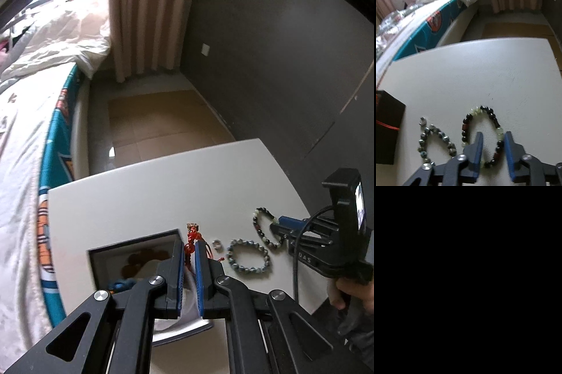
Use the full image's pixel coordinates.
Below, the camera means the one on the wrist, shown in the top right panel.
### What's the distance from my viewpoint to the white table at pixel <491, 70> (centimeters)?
16.9

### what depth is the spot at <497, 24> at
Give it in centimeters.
103.5

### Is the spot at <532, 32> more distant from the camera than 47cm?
yep

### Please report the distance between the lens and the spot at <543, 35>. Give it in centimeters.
79.3

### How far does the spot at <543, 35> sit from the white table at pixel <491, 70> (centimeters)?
100.2

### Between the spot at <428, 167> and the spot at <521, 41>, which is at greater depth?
spot at <521, 41>

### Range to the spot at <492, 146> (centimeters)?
11.7

